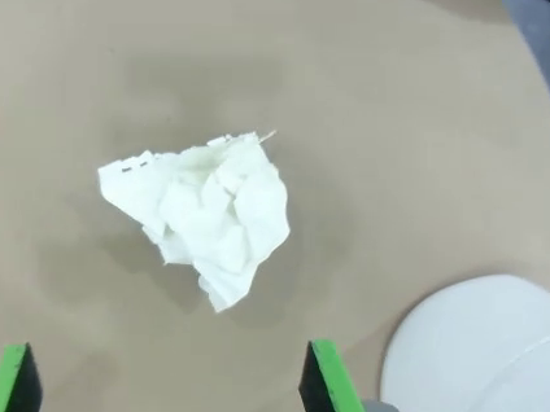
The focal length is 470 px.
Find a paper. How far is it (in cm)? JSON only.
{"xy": [209, 204], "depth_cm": 21.1}
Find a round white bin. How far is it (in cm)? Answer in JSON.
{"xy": [494, 356], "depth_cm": 18.6}
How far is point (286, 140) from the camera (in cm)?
23.5
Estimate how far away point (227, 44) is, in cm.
22.2
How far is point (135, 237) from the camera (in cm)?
24.2
